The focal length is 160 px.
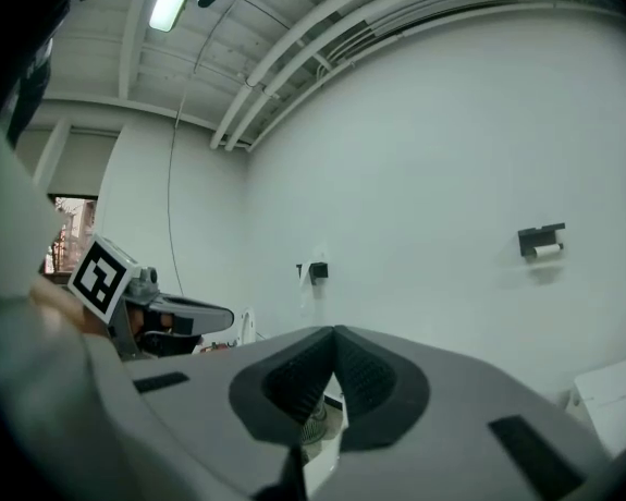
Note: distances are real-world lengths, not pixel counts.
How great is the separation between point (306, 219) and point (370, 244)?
531 millimetres

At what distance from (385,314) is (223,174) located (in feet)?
7.30

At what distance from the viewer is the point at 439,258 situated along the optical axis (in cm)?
58.1

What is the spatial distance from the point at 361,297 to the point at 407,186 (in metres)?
0.62

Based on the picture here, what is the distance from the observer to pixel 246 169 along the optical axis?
6.749 feet

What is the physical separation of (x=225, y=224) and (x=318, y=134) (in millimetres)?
1401

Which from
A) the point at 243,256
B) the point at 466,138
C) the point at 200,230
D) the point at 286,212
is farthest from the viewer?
the point at 243,256

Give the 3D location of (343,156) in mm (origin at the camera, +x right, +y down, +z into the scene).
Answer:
(184, -600, 939)

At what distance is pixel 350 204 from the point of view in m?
0.91

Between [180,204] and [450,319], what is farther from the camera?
[180,204]

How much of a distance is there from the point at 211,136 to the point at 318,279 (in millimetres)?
2238

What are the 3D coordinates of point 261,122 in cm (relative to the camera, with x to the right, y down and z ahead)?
(-74.9, -175.2, 189.1)

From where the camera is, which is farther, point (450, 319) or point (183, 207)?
point (183, 207)

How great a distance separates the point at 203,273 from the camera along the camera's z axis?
1580 millimetres

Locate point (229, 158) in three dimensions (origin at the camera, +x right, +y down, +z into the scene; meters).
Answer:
(-1.121, -1.185, 1.882)

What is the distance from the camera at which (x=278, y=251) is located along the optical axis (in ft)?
4.66

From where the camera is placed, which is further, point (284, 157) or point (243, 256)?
point (243, 256)

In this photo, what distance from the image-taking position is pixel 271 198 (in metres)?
1.53

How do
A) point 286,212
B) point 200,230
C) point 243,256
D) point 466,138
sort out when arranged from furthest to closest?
point 243,256 → point 200,230 → point 286,212 → point 466,138

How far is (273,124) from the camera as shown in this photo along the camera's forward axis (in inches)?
58.11

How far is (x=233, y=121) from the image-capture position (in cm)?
165.3

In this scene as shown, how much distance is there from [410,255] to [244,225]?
186.9cm

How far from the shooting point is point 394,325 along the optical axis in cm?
71.3
